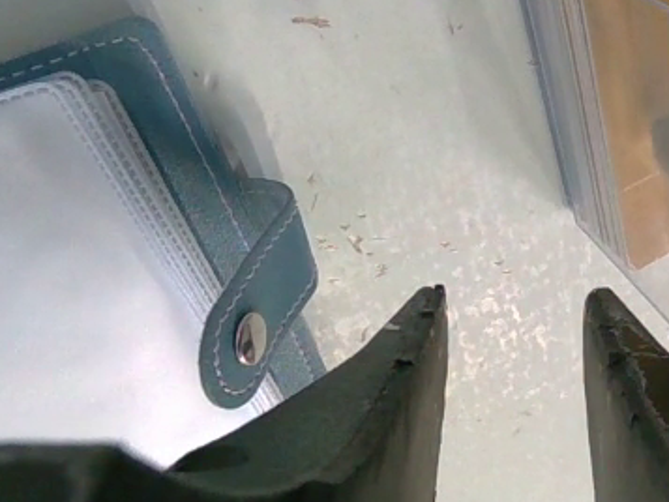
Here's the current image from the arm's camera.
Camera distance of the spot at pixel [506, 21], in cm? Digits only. 17.4
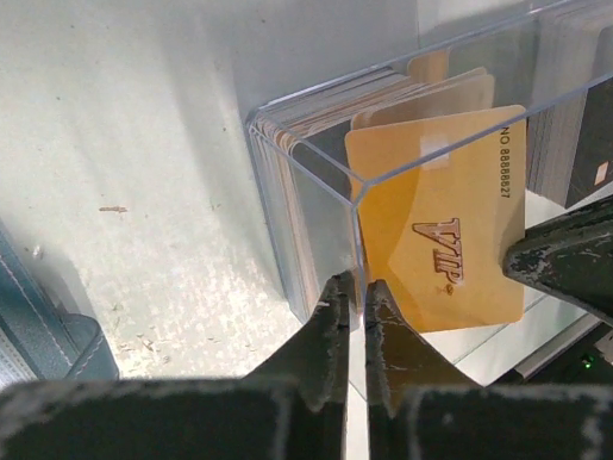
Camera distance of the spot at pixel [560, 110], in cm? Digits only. 21.6
